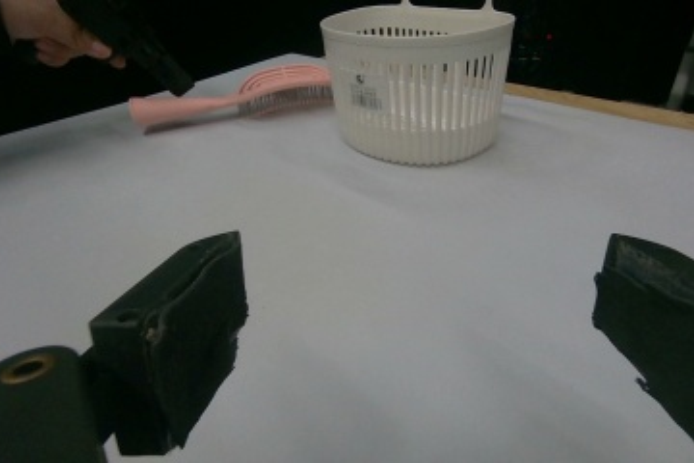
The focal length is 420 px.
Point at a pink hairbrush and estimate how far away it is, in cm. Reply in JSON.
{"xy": [292, 85], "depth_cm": 46.6}
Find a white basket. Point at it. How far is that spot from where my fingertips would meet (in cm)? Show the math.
Where the fingertips would meet: pixel (410, 255), depth: about 11.2 cm
White basket: pixel (415, 56), depth: about 28.8 cm
Ahead = object depth - fingertip depth = 28.8 - 11.2 = 17.6 cm
Right of the fingertips: about 1.7 cm
Down from the fingertips: about -12.6 cm
Straight-line distance = sqrt(ahead^2 + right^2 + down^2) = sqrt(17.6^2 + 1.7^2 + (-12.6)^2) = 21.7 cm
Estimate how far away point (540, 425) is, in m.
0.166
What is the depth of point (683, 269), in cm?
7.1
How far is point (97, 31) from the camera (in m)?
0.371
